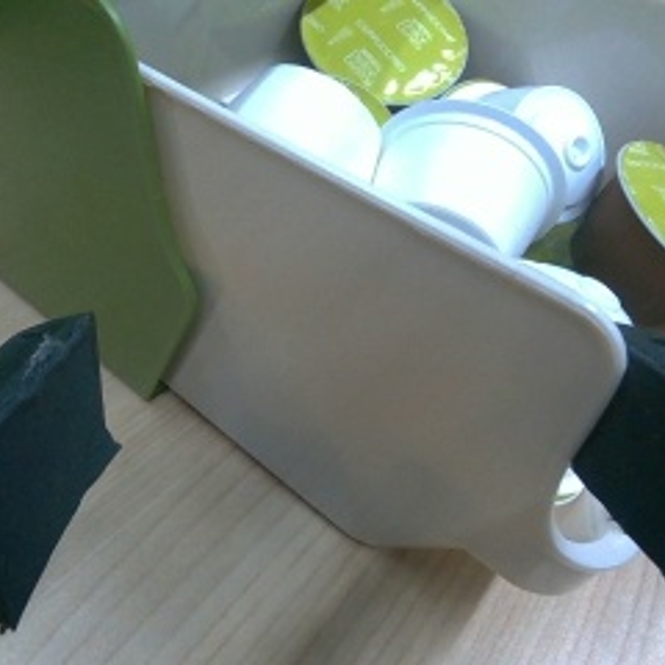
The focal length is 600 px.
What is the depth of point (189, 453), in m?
0.19
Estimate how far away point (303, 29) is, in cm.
18.4
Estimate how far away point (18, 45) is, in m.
0.13
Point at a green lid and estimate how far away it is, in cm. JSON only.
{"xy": [389, 45], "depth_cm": 18.6}
